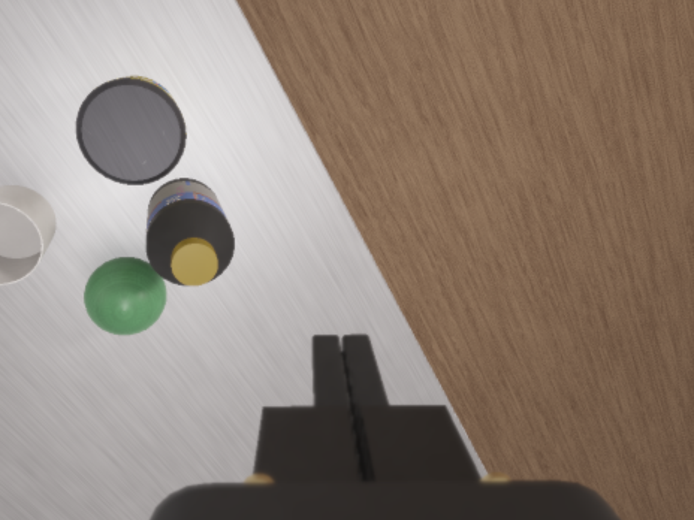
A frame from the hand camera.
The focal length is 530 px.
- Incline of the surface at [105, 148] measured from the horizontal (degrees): 0
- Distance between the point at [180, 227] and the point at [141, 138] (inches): 2.6
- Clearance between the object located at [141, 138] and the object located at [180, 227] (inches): 1.0
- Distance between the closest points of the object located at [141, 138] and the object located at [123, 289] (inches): 3.1
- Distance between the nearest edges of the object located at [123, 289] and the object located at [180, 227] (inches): 0.6
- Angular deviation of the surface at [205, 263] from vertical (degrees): 90
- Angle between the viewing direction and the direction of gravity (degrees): 28
